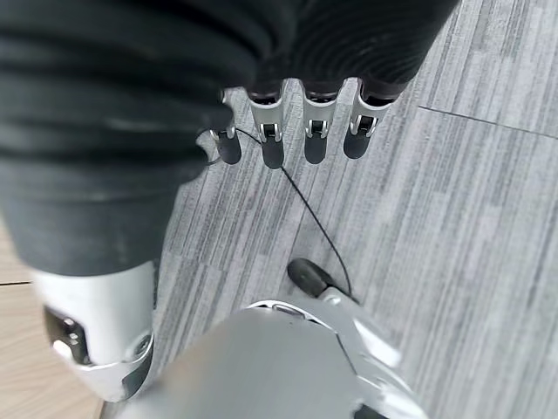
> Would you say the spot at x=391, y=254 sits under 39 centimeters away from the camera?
no
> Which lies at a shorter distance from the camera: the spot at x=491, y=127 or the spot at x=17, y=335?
spot at x=17, y=335
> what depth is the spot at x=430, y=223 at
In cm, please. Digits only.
59.9
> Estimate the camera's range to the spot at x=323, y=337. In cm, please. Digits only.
19.2
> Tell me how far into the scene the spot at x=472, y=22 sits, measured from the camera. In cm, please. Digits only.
60.9
